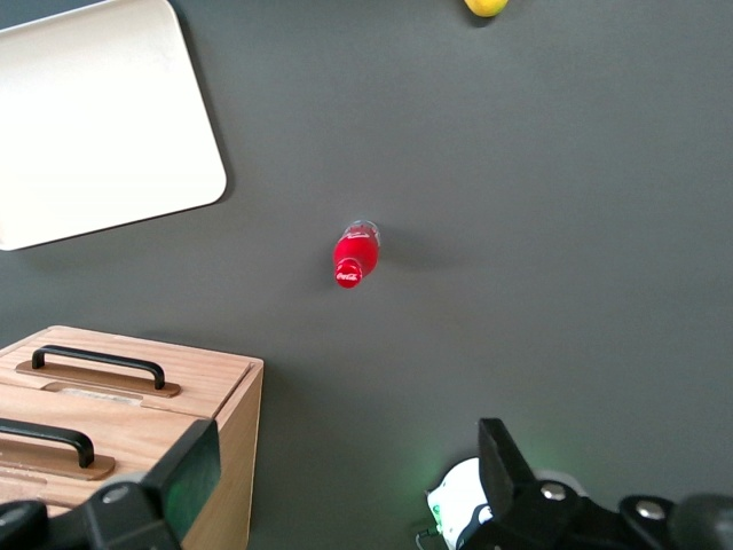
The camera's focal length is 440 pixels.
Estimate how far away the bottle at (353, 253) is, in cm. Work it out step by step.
Real span ≈ 4.9 cm
Opposite edges: (335, 250), (376, 257)
Span in pixels = √((376 − 335)² + (257 − 250)²) = 42 px
Depth = focal length × real span / span in pixels = 440 × 4.9 / 42 = 51.3 cm
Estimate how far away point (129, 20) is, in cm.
55.6
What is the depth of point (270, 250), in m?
0.626
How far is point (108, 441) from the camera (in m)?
0.448
